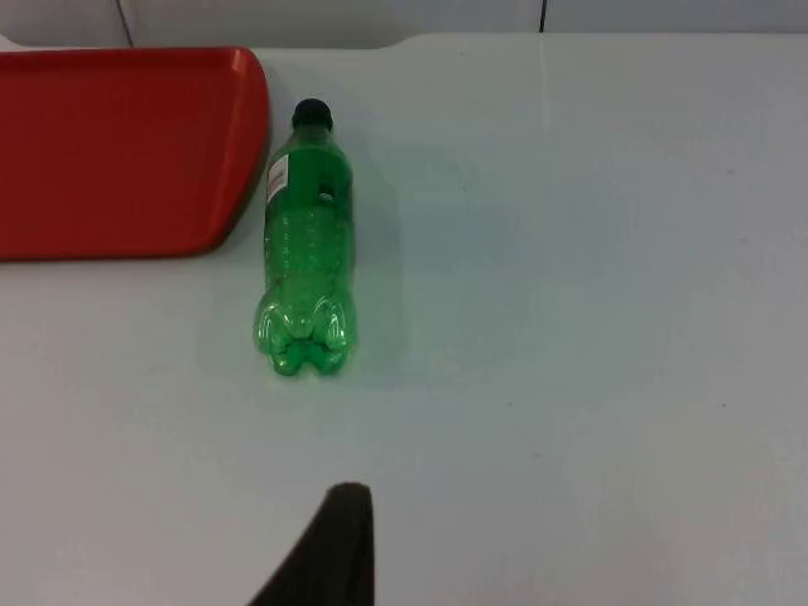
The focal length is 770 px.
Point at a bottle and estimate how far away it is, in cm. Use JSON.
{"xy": [304, 316], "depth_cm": 45.0}
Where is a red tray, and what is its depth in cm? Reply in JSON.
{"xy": [133, 148], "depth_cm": 62.4}
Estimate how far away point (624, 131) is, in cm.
62.9
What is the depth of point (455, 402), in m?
0.47
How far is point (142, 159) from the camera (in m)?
0.61
